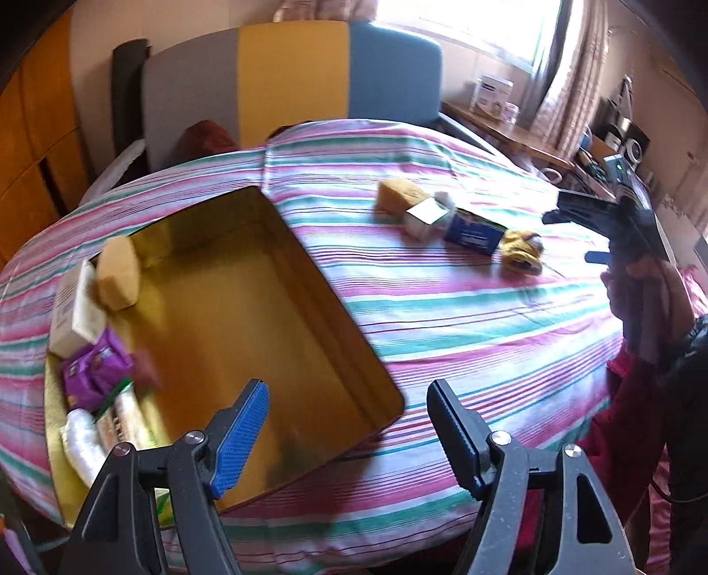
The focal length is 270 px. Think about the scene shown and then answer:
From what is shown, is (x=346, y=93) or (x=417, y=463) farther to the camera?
(x=346, y=93)

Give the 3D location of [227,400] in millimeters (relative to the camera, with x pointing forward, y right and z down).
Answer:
(189, -95, 71)

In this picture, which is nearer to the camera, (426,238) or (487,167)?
(426,238)

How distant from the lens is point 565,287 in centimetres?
31.1

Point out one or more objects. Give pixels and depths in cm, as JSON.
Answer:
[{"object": "gold tin", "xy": [248, 319], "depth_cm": 23.2}, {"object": "sponge", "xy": [117, 272], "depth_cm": 19.5}]

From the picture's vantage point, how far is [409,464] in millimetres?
170

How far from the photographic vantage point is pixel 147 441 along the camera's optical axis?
5.72 inches

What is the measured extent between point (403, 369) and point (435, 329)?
5.4cm

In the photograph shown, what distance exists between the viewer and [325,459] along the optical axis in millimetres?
171

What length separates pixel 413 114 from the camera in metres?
0.815

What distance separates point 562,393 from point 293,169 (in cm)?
48.5

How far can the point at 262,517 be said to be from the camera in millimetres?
139

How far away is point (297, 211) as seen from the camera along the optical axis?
0.329m

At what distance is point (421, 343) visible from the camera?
23.1 centimetres

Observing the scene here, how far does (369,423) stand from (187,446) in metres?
0.145

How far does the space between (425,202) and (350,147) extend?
21.1cm

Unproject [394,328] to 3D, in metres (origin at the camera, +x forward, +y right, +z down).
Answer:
(0.238, 0.041, 0.017)

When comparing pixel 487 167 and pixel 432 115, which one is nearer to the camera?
pixel 487 167
